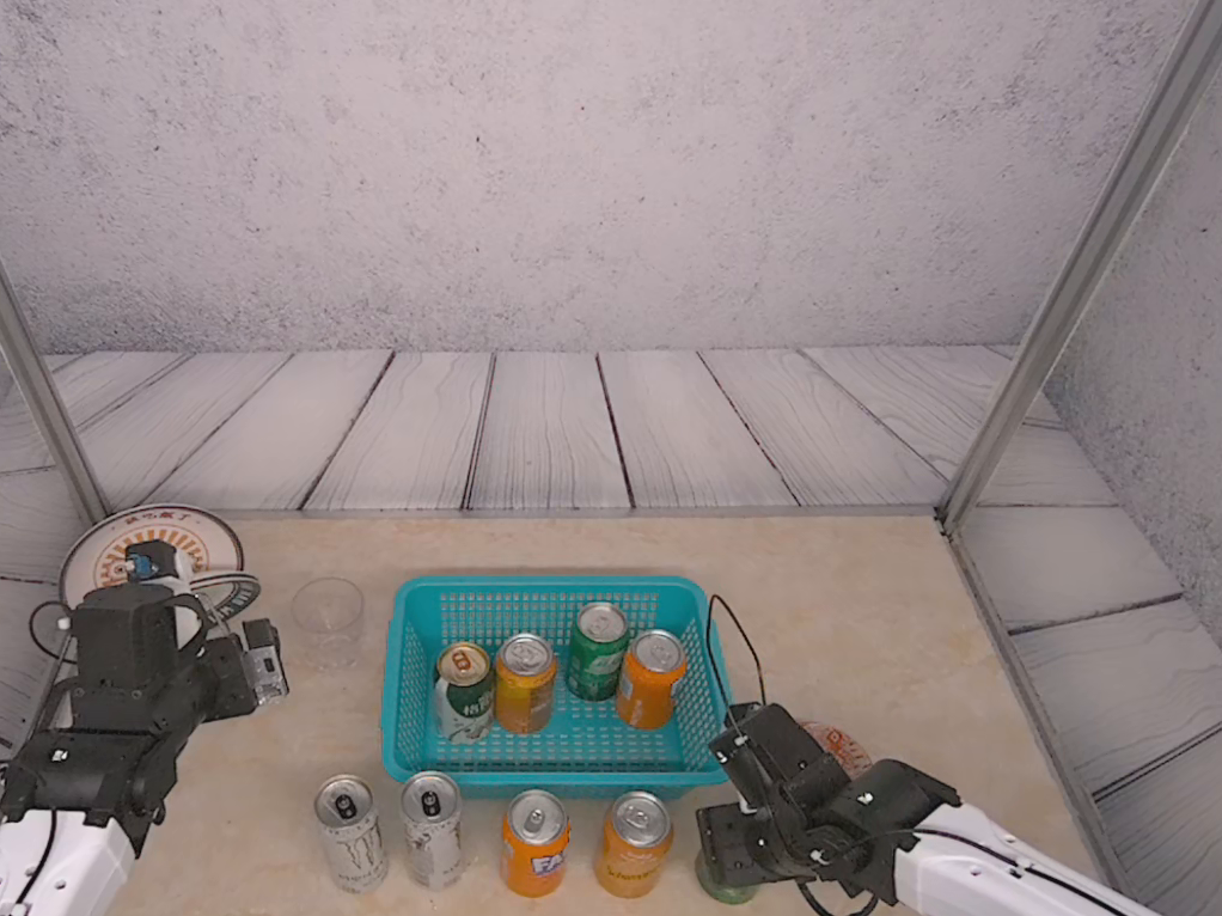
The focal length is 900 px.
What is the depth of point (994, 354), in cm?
108.5
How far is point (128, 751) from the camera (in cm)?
53.3
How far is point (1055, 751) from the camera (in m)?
1.051
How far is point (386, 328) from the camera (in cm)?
105.5
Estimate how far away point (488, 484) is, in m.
1.234
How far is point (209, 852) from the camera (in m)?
0.926
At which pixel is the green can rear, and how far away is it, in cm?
(598, 647), 96.4 cm
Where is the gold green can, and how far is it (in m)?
(464, 722), 0.962 m
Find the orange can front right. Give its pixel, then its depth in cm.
(635, 838), 82.2 cm
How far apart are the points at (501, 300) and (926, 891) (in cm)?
74.0
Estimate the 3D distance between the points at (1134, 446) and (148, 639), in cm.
97.7
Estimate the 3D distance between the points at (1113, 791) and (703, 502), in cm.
57.9
